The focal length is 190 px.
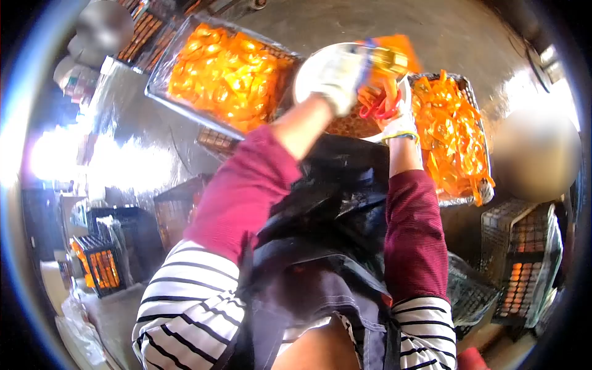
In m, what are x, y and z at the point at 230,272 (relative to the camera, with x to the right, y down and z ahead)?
(-0.067, 0.093, 0.168)

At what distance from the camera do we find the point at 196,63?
1.554ft

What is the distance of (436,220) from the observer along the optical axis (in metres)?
0.23

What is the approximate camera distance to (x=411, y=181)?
258 mm

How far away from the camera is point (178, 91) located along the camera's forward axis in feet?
1.60

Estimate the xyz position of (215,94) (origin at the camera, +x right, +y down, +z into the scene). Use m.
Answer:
(-0.257, -0.268, 0.513)

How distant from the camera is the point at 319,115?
0.847 ft

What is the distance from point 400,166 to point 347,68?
185mm

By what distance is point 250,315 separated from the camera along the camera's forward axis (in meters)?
0.14

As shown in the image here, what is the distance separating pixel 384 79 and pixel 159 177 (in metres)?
1.43

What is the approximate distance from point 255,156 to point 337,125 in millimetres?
519

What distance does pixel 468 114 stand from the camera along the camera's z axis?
1.342 ft

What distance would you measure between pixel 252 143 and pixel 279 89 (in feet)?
1.34

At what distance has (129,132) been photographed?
1.30m

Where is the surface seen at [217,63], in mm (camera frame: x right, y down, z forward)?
(-257, -375, 487)

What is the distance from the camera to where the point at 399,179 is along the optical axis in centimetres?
27.6
